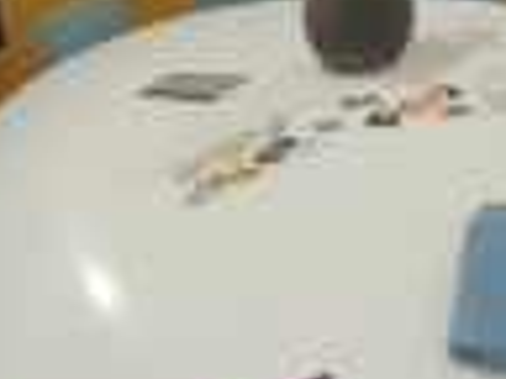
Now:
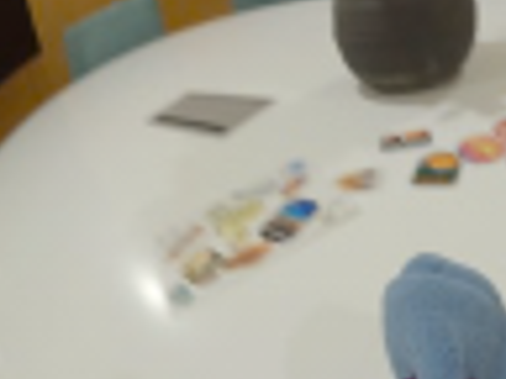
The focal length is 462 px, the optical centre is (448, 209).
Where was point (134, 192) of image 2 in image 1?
[136, 143]
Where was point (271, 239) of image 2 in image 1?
[264, 162]
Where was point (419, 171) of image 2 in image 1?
[370, 119]
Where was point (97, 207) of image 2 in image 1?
[102, 157]
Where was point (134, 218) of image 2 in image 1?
[141, 160]
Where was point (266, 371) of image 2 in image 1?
[268, 234]
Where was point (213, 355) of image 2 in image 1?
[226, 231]
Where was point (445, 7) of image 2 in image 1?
[391, 6]
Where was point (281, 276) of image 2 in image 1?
[275, 182]
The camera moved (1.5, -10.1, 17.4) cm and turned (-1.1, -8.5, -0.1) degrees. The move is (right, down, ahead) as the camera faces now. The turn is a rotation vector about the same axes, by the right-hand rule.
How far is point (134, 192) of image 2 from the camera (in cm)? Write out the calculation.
Same point in image 1: (136, 143)
Lens distortion: too large to triangulate
Depth by eye ≈ 54.0 cm
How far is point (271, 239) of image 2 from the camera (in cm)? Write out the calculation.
Same point in image 1: (264, 162)
Lens distortion: too large to triangulate
Depth by eye ≈ 42.0 cm
